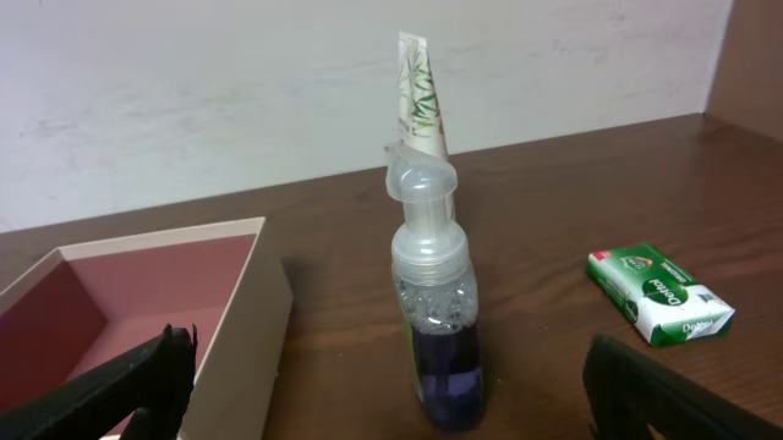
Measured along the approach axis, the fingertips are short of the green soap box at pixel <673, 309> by 15 centimetres.
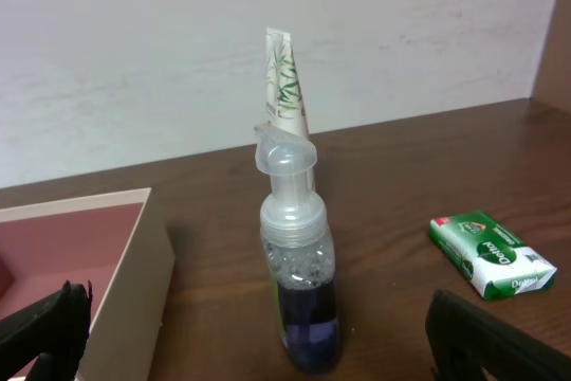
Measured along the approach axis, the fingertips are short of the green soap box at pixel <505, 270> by 15 centimetres.
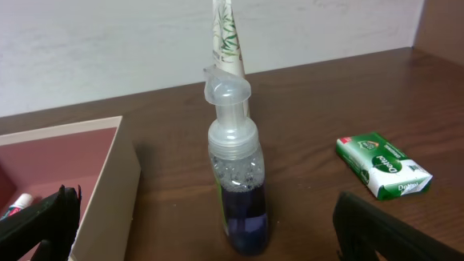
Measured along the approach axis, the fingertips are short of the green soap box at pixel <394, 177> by 15 centimetres.
